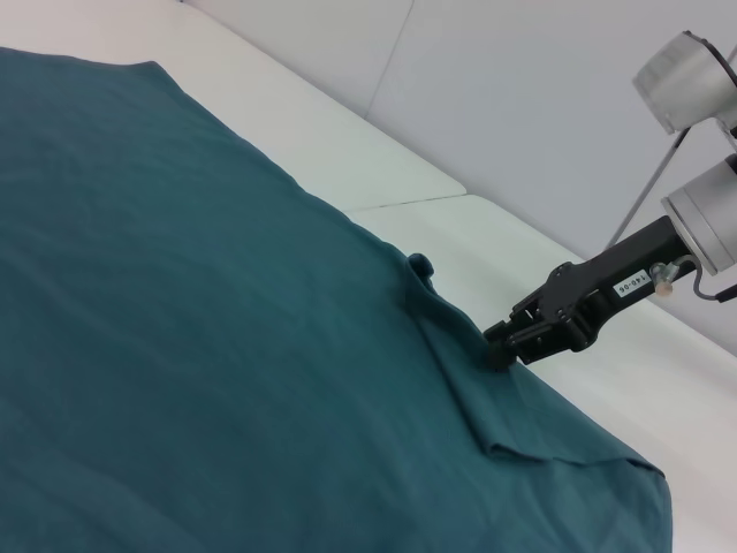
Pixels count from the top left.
In the real scene, the spot at column 73, row 82 and the spot at column 515, row 22 are separated by twenty inches, point to point.
Of the two, the spot at column 516, row 203 and the spot at column 521, row 317, the one nearest the camera is the spot at column 521, row 317.
The spot at column 515, row 22 sits thirty-three inches from the camera.
